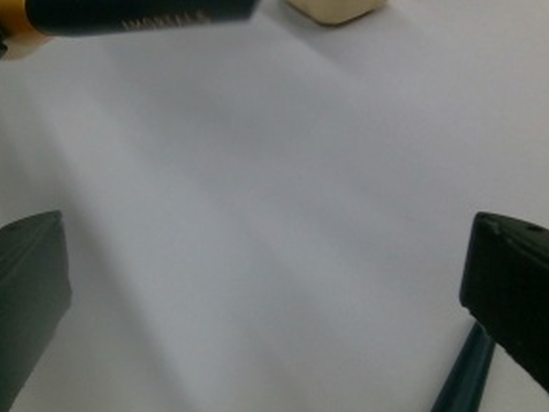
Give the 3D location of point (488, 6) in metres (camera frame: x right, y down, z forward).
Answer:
(0.181, -0.170, 0.370)

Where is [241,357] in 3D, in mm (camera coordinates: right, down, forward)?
(-16, 69, 188)

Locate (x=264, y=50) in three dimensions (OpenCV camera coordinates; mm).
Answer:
(-9, -124, 329)

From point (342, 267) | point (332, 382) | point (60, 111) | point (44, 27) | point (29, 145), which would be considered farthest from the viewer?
point (60, 111)

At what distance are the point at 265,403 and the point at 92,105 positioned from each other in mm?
230

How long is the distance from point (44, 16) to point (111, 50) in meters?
0.227

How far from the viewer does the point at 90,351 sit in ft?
0.608

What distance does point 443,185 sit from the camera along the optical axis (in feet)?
0.826

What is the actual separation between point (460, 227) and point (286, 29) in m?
0.215

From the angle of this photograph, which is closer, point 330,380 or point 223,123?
point 330,380

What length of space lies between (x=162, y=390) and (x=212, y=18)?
15.1cm

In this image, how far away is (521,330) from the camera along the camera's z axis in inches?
3.32

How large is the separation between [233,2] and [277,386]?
15.1cm

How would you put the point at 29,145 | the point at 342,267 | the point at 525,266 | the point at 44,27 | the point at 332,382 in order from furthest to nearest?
the point at 29,145
the point at 342,267
the point at 332,382
the point at 44,27
the point at 525,266

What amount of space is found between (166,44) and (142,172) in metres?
0.140

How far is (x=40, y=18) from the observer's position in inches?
4.80

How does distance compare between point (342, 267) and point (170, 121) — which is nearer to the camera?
point (342, 267)

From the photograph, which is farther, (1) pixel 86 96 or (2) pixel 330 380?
(1) pixel 86 96

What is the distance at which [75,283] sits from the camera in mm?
205

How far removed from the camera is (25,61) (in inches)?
12.53

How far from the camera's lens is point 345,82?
12.07 inches

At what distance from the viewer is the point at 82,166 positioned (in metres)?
0.252

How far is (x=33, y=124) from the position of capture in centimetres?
27.3
